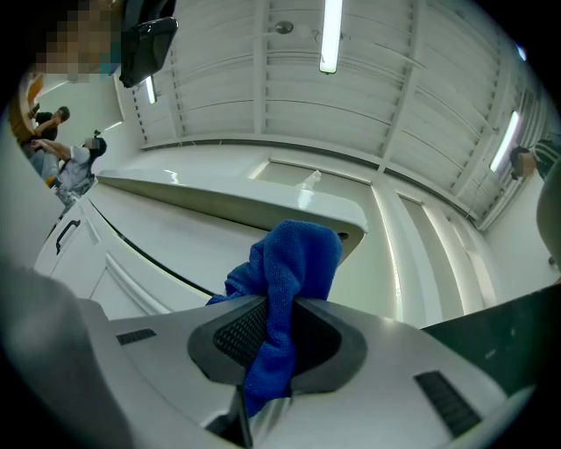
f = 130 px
Where along the depth axis is the point at (362,300), counting from the camera?
around 686 mm
Is the point at (282,179) out past 2000 mm from the camera?
no
If you measured straight from the point at (282,179) to the point at (301,171) with a ruler, what would you get?
around 361 mm
Judge whether the point at (219,166) lies more than 580 mm away from the camera.
yes
Which is the more distant of the point at (329,303) and the point at (309,212)?
the point at (309,212)
quick check: the point at (301,171) or the point at (250,196) closer to cam?
the point at (250,196)
